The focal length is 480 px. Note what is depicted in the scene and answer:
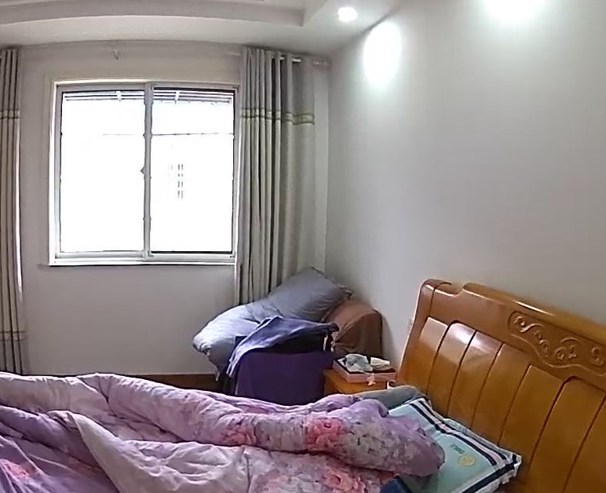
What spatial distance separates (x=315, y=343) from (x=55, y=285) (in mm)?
1913

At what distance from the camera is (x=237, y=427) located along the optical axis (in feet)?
4.464

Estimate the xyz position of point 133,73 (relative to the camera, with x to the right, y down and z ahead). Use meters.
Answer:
(-1.162, -1.322, 3.244)

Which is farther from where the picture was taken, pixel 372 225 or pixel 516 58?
pixel 372 225

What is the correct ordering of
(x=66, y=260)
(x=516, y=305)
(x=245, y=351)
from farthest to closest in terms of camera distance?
(x=66, y=260)
(x=245, y=351)
(x=516, y=305)

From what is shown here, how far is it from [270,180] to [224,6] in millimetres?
1272

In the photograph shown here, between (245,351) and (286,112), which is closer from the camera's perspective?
(245,351)

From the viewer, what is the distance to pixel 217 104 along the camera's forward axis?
11.491 feet

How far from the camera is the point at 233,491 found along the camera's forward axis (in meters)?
1.096

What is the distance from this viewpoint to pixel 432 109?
7.571 feet

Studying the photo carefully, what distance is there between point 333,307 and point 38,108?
248.5 cm

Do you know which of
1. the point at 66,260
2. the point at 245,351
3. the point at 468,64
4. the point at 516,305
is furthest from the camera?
the point at 66,260

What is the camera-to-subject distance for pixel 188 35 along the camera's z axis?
3154 millimetres

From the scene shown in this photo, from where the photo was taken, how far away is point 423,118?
7.820 ft

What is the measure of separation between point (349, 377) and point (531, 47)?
69.22 inches

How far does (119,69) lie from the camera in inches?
126.22

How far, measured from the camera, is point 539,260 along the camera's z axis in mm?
1591

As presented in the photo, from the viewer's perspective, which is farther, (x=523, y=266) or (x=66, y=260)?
(x=66, y=260)

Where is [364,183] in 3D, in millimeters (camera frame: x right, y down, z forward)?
(403, -410, 3079)

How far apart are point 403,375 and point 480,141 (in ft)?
3.596

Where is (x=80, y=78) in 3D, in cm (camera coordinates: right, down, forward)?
(-152.5, -129.8, 311.6)

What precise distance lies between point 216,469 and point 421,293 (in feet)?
4.503

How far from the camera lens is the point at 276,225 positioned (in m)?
3.487
